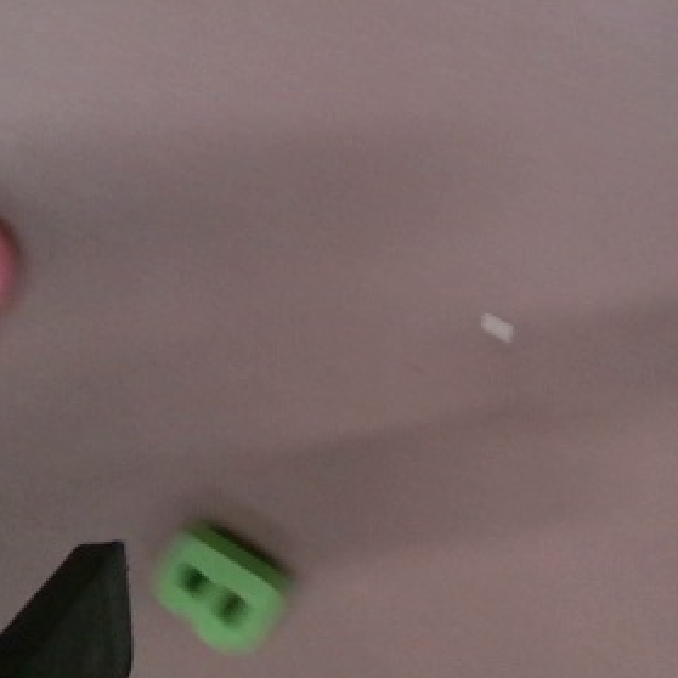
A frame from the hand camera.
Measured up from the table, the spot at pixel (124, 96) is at 0.0 inches.
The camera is 9.3 inches above the table.
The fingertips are 3.3 inches off the table.
